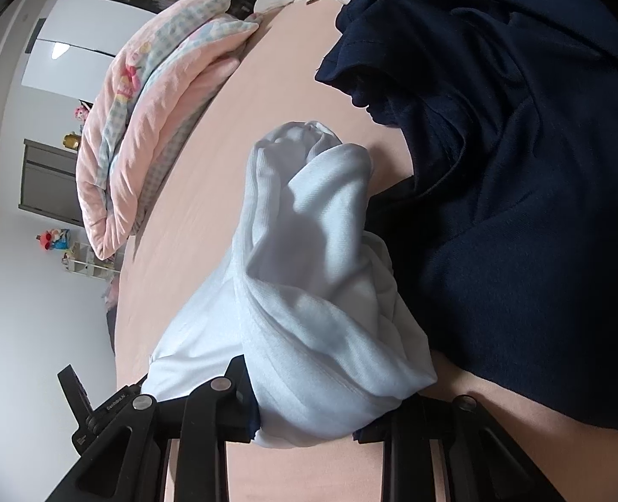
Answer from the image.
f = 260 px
[INFO] more remote of the navy garment seen at (x=522, y=182) and the spot at (x=164, y=82): The spot at (x=164, y=82)
[INFO] depth excess of the spot at (x=177, y=194) over the spot at (x=381, y=336): 43.3 cm
[INFO] Euclidean distance the spot at (x=323, y=297) to the navy garment seen at (x=522, y=182): 7.6 cm
